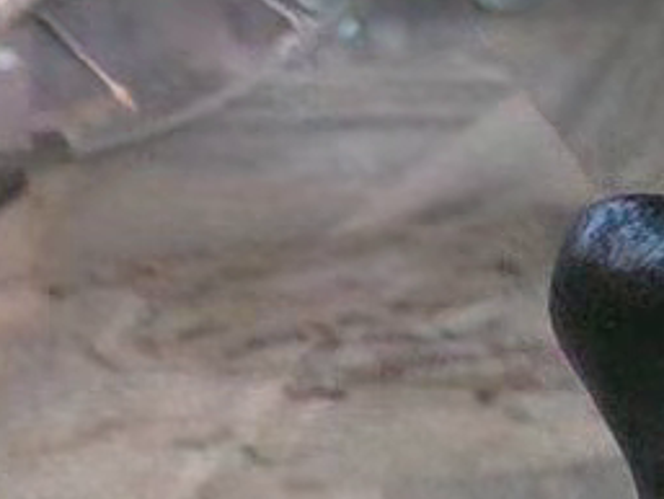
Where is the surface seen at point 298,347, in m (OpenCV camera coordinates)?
(-0.035, 0.095, 1.038)

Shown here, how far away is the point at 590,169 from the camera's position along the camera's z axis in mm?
1205

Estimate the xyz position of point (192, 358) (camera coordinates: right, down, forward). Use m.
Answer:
(-0.137, 0.106, 1.028)

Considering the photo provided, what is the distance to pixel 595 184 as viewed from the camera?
1.19m

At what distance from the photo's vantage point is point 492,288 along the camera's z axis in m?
1.08

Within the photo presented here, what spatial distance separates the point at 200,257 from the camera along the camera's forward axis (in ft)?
3.69

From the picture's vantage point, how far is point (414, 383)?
39.61 inches

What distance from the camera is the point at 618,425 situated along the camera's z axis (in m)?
0.10

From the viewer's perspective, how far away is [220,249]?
112.9 centimetres

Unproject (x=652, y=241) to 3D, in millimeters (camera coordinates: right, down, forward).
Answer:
(27, -1, 94)

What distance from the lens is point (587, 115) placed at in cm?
126.8

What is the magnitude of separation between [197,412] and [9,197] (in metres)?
0.39

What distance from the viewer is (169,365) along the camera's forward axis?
1024mm
